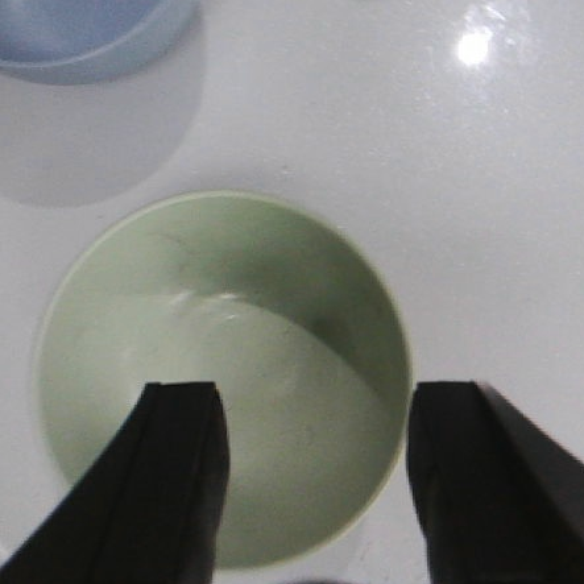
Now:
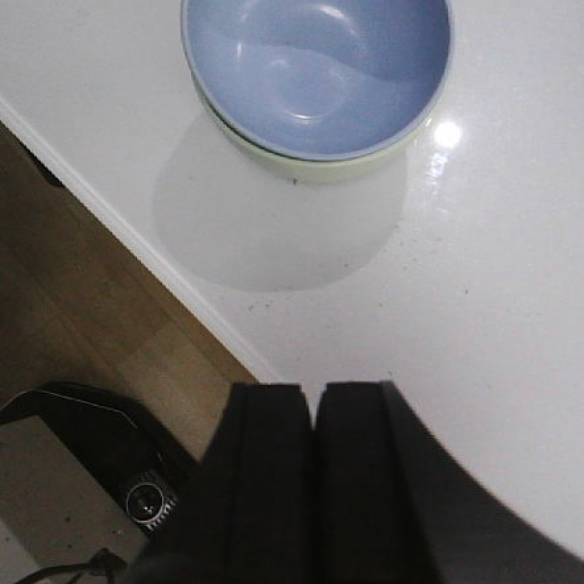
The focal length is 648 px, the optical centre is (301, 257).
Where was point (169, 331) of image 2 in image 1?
hidden
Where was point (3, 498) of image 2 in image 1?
out of view
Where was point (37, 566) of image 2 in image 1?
out of view
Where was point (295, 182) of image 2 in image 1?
hidden
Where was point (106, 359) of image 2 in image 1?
hidden
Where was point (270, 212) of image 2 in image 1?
hidden
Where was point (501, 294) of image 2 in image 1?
out of view
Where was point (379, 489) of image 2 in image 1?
on the gripper
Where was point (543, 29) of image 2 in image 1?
[559, 216]
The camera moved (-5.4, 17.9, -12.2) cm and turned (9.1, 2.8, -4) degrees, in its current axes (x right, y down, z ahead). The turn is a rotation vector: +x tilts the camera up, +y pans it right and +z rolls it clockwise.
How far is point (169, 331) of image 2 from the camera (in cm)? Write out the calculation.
Match in image 1: hidden, so can't triangulate
Estimated depth ≈ 114.6 cm
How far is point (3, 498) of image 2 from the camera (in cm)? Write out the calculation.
Match in image 1: out of view, so can't triangulate
Estimated depth ≈ 70.1 cm
